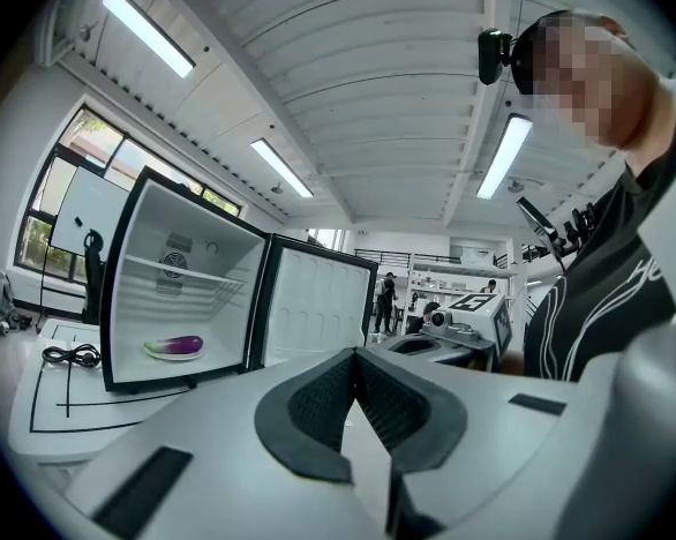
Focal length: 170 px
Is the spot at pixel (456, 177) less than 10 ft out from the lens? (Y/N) Y.
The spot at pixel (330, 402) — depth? 0.3 ft.
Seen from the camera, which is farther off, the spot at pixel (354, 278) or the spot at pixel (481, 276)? The spot at pixel (481, 276).
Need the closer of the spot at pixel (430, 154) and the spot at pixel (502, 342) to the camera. The spot at pixel (502, 342).
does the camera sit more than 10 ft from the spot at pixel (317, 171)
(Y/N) N.
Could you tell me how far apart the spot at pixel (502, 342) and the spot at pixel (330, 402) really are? 0.7 ft.
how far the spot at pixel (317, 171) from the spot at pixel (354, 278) 7.6 ft.
